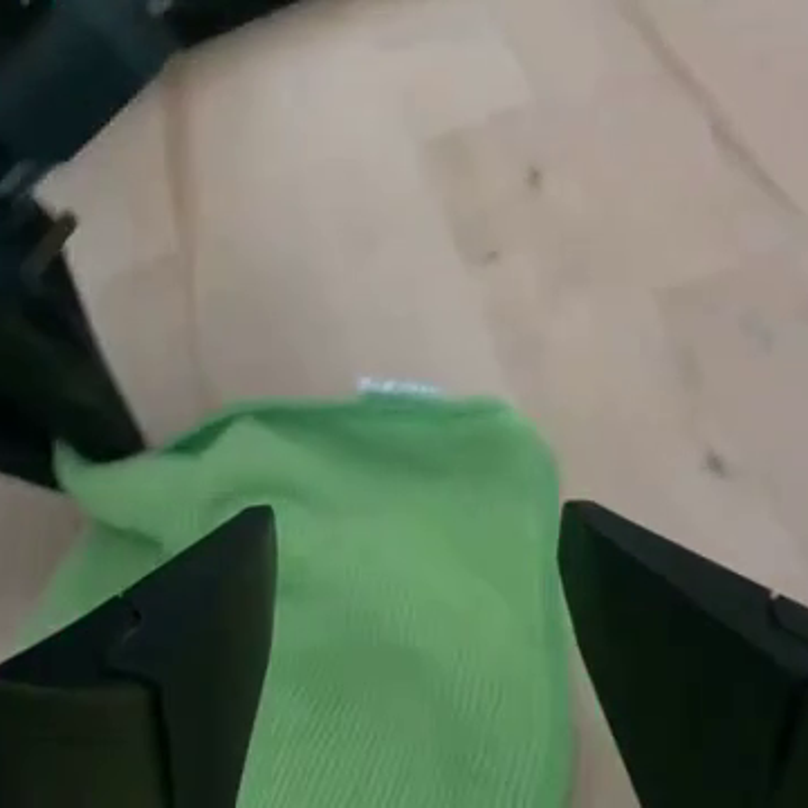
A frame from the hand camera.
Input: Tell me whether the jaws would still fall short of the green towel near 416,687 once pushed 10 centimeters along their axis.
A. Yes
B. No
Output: B. No
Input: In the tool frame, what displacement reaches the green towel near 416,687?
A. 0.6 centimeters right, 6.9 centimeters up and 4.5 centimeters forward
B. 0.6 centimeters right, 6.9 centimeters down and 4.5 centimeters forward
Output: B. 0.6 centimeters right, 6.9 centimeters down and 4.5 centimeters forward
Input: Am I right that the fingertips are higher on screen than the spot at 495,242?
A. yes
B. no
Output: B. no
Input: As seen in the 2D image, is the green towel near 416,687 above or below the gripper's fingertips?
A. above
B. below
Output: B. below
